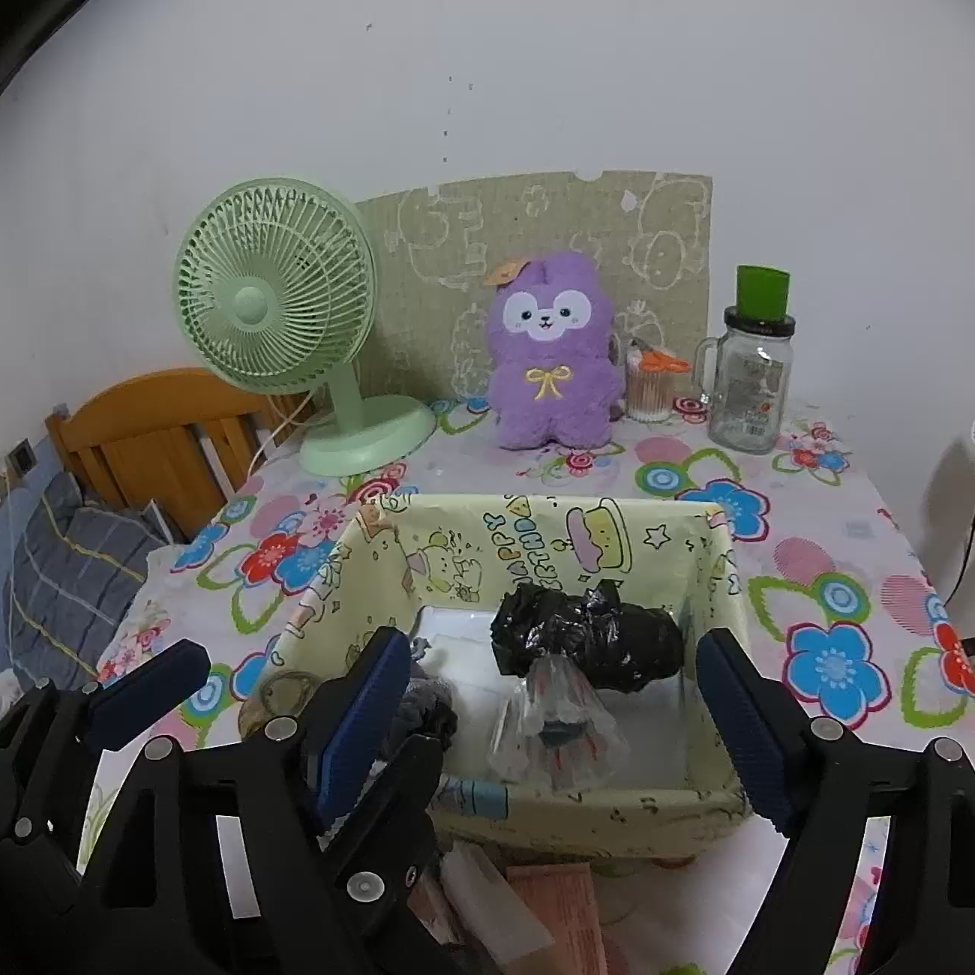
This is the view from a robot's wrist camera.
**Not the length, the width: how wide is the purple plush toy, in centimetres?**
Around 12.2 centimeters

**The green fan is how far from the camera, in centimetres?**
Around 29.0 centimeters

